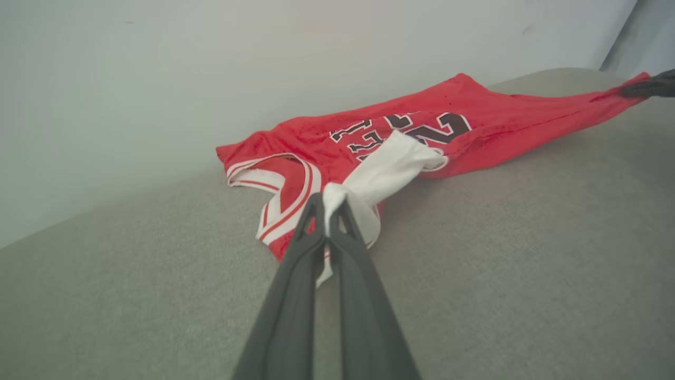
Let me know whether pixel 577,23 is farther from the camera than 33 centimetres. Write 1 for yes and 0 for no.
Answer: 1
Give me the direct distance from pixel 64,209 to pixel 457,214.
Answer: 69.5 centimetres
Tell me how far into the scene pixel 453,288 sits, measured from the camera.
Answer: 19.8 centimetres
In terms of distance to the camera, which is greater: pixel 287,95 or pixel 124,31?
Answer: pixel 287,95
What depth would a depth sensor at the camera report for pixel 457,214?
Answer: 24.9 centimetres
